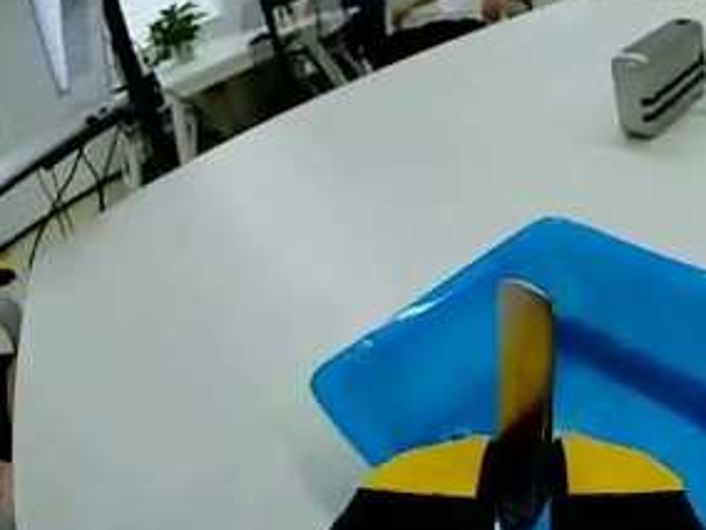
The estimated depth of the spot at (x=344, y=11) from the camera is 2.162 m.
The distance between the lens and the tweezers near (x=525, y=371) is 0.078 m.
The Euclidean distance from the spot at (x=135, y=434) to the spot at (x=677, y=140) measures 0.408 m.
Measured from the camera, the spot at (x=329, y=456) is 0.218 m away.
